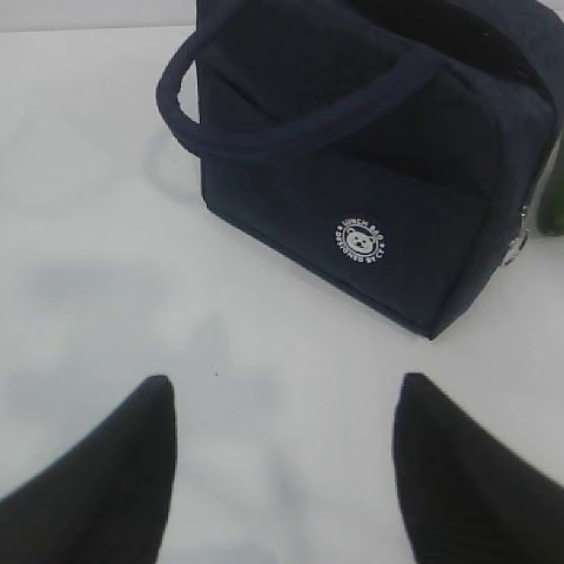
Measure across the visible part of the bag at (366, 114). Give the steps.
Actual span ≈ 20.4 cm
Endpoints: (194, 33), (532, 193)
Apparent span = √((532 - 194)² + (193 - 33)²) = 374 px
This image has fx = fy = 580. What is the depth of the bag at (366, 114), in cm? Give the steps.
Distance from the camera = focal length · actual span / apparent span = 580 · 20.4 / 374 = 31.6 cm
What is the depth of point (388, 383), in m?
0.373
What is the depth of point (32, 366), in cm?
38.3
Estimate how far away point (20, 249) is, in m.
0.442
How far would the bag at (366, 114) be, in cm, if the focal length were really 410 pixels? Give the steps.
Distance from the camera = focal length · actual span / apparent span = 410 · 20.4 / 374 = 22.4 cm
